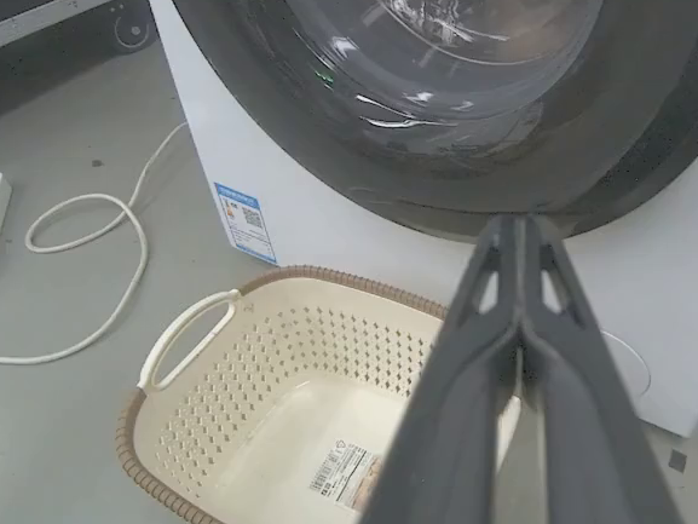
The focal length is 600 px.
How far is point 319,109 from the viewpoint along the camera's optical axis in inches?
20.56

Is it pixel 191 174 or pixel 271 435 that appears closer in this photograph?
pixel 271 435

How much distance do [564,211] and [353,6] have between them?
0.887 ft

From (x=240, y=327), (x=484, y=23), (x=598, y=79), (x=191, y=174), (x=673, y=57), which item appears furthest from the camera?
(x=191, y=174)

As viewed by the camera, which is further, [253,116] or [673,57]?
[253,116]

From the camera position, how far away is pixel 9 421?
2.459 feet

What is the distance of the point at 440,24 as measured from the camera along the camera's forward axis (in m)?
0.47

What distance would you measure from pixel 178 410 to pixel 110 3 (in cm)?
105.8

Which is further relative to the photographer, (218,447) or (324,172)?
(218,447)

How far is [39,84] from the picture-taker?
1.35 meters

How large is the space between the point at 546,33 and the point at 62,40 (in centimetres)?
138.7

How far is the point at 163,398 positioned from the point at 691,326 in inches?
18.05

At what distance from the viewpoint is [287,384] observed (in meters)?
0.70

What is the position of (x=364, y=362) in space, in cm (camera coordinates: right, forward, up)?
(1.9, 67.1, -10.8)

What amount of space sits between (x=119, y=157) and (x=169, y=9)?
1.807ft

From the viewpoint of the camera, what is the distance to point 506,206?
17.35 inches

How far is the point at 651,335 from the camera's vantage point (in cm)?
49.4

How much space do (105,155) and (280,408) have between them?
0.64 metres

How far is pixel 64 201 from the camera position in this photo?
1037mm

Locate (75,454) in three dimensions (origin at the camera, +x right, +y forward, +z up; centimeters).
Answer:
(-27.1, 70.5, -19.4)

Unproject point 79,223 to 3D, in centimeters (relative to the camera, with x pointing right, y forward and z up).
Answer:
(-38.8, 98.9, 6.2)

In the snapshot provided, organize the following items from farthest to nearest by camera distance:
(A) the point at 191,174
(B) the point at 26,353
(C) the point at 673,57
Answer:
(A) the point at 191,174 > (B) the point at 26,353 > (C) the point at 673,57

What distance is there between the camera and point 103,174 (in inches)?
42.38
